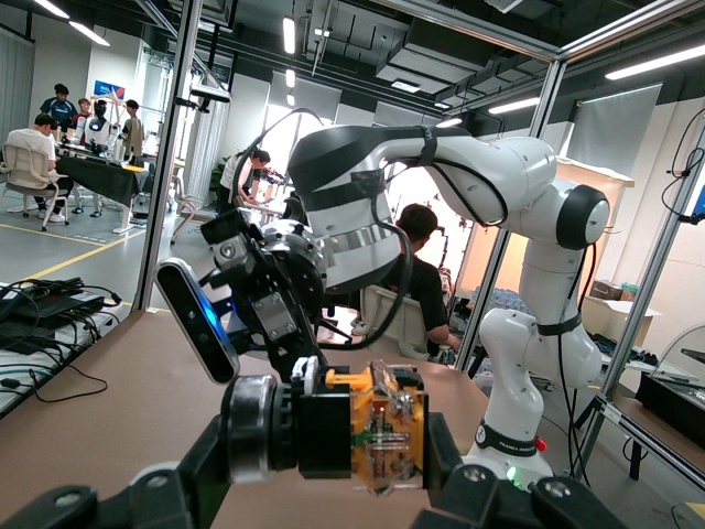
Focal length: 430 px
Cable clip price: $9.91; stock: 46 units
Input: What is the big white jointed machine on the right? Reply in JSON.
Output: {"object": "robot arm"}
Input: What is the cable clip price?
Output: The cable clip price is $9.91.
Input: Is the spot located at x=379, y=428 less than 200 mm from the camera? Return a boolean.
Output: True
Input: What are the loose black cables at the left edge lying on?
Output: They are lying on a white table.
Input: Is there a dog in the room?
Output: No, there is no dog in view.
